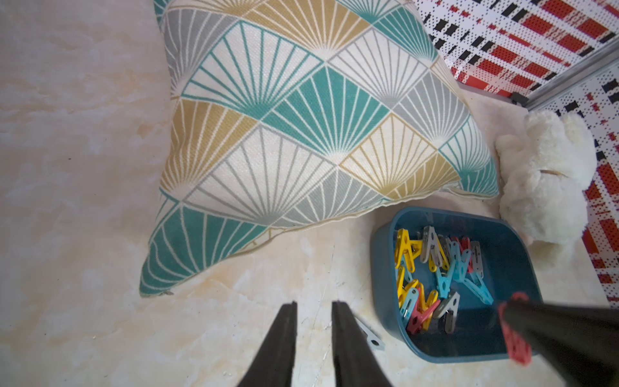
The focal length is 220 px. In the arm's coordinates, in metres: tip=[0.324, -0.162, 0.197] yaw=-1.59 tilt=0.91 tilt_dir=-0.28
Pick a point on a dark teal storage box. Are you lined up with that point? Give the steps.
Dark teal storage box: at (385, 302)
Going straight down, the gripper lands at: (263, 298)
Error right in the picture ≈ 0.140 m
Error up in the picture ≈ -0.004 m
Picture right, in the arm's axes = (cos(yaw), sin(yaw)) = (cos(-1.59), sin(-1.59)) = (-0.019, -1.000)
Picture up, in the arm's axes = (-sin(yaw), cos(yaw)) = (1.000, -0.019)
Move = error right × picture right + error up × picture up = 0.140 × (-0.019, -1.000) + (-0.004) × (1.000, -0.019) = (-0.007, -0.140) m
New position = tip + move = (0.324, -0.162) + (-0.007, -0.140) = (0.317, -0.302) m
Distance to move = √((-0.007)² + (-0.140)²) = 0.140 m
Lined up (within 0.02 m)? 0.140 ≥ 0.02, so no
